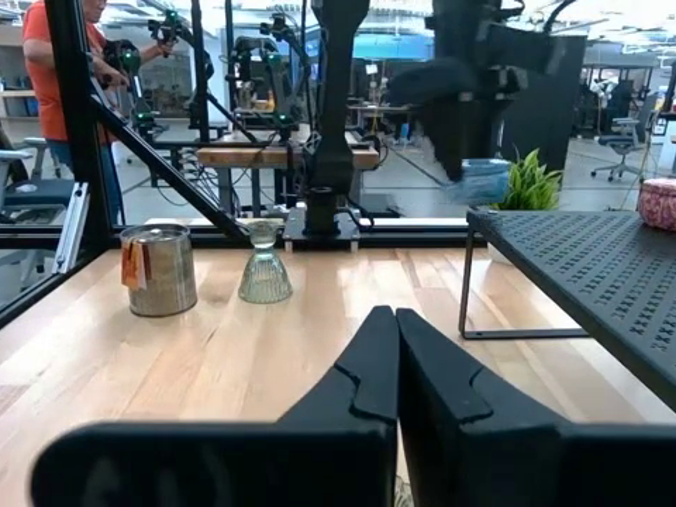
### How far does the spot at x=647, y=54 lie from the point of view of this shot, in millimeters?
Roughly 3904 millimeters.

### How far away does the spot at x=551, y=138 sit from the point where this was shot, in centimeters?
Its depth is about 376.2 centimeters.

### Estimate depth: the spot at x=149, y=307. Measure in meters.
Roughly 0.531 meters.

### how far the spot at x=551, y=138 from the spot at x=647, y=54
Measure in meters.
Best guess: 1.238 meters.

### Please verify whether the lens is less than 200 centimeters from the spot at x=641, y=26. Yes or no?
No.

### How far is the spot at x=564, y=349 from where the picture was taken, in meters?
About 0.465 meters from the camera.

